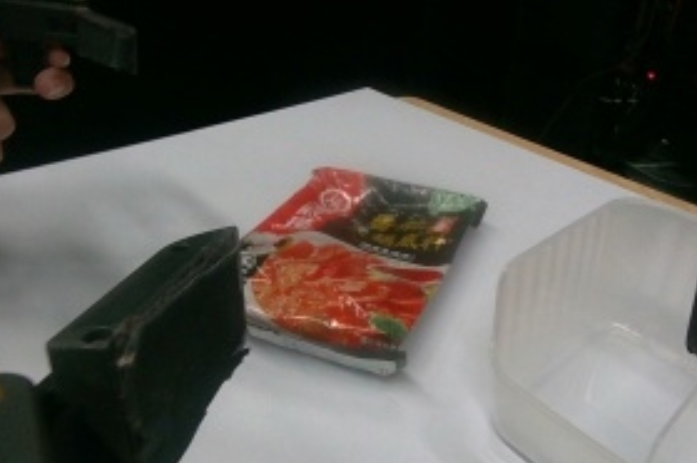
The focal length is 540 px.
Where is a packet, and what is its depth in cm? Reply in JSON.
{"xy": [362, 267], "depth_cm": 34.7}
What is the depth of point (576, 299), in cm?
32.2
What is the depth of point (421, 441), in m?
0.28
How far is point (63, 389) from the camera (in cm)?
6.1
